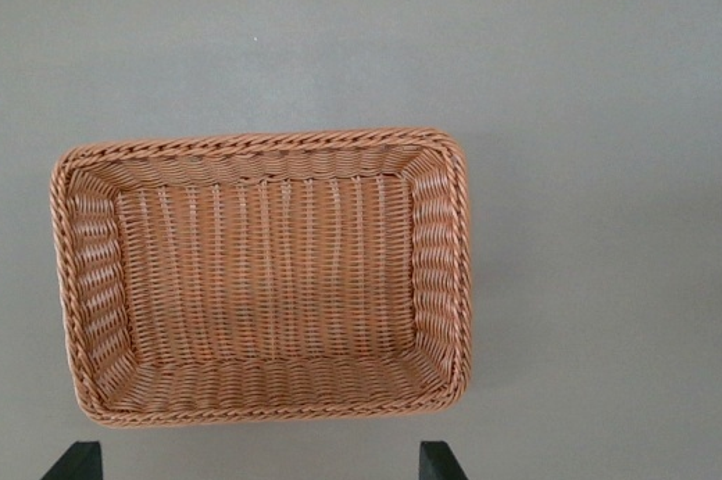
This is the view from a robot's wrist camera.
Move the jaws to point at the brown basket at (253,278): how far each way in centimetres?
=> left by 3.0 centimetres and up by 0.6 centimetres
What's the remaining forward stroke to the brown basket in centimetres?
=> around 34.5 centimetres
